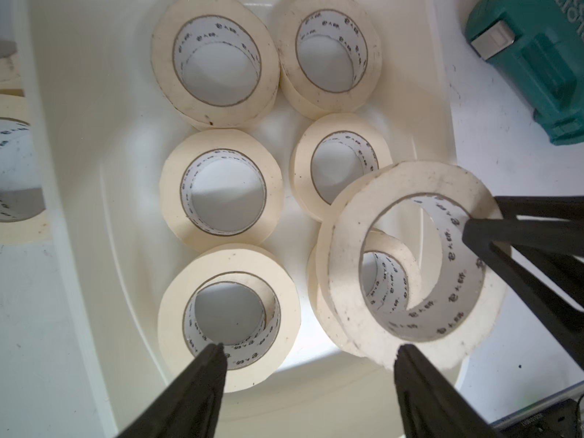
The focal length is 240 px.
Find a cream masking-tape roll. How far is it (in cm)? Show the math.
Pixel: (333, 19)
Edge pixels: (280, 61), (381, 54)
Span in pixels = sqrt((381 - 280)^2 + (61 - 54)^2) = 101 px
Real span ≈ 11.1 cm
Depth = focal length * real span / span in pixels = 240 * 11.1 / 101 = 26.4 cm
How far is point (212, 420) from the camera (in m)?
0.084
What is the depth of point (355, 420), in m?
0.257
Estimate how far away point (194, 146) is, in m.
0.231
